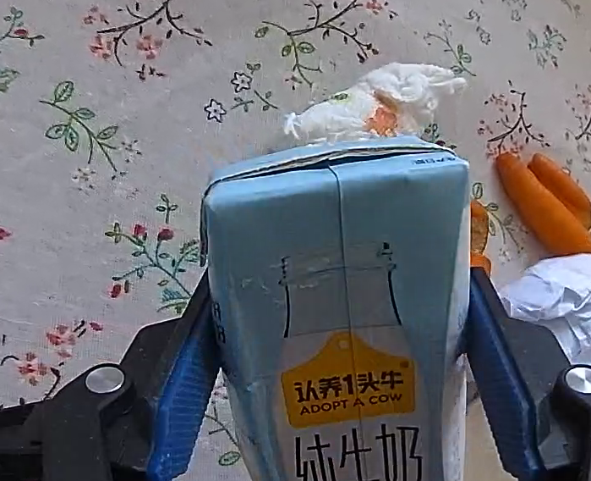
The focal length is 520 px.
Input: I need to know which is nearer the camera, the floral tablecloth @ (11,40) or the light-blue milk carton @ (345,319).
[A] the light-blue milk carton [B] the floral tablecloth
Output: [A]
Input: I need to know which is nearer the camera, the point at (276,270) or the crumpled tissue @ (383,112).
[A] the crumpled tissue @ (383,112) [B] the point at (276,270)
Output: [B]
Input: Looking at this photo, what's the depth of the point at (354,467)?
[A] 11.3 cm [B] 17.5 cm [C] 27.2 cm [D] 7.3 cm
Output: [A]
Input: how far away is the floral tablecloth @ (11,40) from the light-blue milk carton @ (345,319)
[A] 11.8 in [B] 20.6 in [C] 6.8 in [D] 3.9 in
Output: [C]
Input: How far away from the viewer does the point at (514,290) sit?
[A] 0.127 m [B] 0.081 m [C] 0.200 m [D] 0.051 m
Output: [C]
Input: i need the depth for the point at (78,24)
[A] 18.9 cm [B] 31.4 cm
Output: [A]
